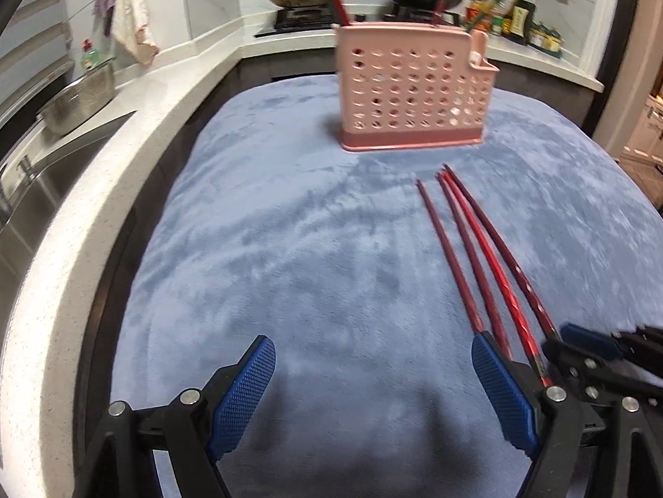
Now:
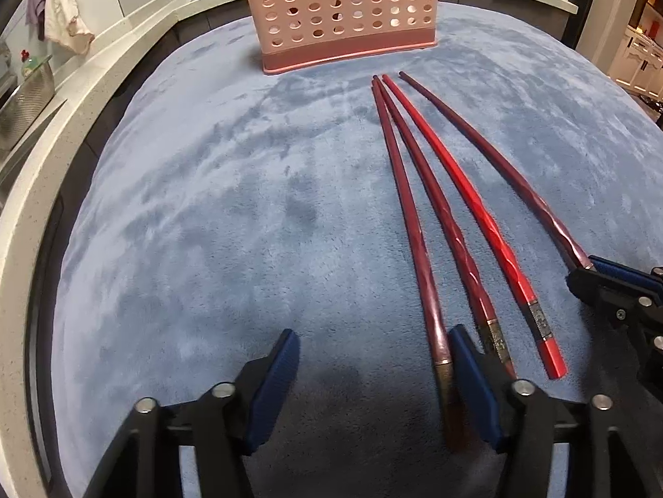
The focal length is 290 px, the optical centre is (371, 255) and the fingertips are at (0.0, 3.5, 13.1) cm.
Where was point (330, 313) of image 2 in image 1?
[409, 351]
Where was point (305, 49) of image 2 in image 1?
[381, 135]
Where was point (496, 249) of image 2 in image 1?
[516, 319]
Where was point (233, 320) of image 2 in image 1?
[338, 350]
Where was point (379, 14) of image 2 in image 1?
[443, 114]
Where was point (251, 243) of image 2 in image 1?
[352, 297]
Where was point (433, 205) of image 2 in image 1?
[479, 285]
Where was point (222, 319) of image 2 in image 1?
[328, 349]
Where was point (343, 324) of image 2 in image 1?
[417, 359]
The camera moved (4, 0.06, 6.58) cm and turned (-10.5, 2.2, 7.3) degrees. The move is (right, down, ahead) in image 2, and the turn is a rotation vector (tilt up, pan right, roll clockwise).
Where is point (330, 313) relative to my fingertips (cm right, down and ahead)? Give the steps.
In image 1: (409, 351)
Lens distortion: small
Without the rotation = (409, 351) rotated by (10.5, -2.2, -7.3) degrees = (404, 290)
Shift in x = 404 - 330 = 74 px
Pixels from centre = 404 - 371 = 33 px
Depth = (focal length * move right - pixels from centre * move ahead) / shift = (290 * 4 - 33 * 6.58) / 74 = (1160 - 217.14) / 74 = 942.86 / 74 = 12.7 cm
Right of the camera = (x - centre x) * depth / focal length = (330 - 371) * 12.7 / 290 = -1.8 cm
Down from the camera = (y - centre y) * depth / focal length = (313 - 255) * 12.7 / 290 = 2.5 cm
Offset = (right, down, depth) - fingertips = (-1.8, 2.5, 12.7) - (0.0, 3.5, 13.1) = (-1.8, -1.0, -0.4) cm
Between the fingers? yes
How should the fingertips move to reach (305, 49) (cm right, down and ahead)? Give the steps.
In image 1: (381, 135)
Lens distortion: too large to triangulate
Depth by eye ~ 21.2 cm
Right of the camera ~ -6.0 cm
Down from the camera ~ -18.9 cm
Offset = (right, down, depth) - fingertips = (-6.0, -18.9, 21.2) - (0.0, 3.5, 13.1) = (-6.0, -22.4, 8.1) cm
Between the fingers? no
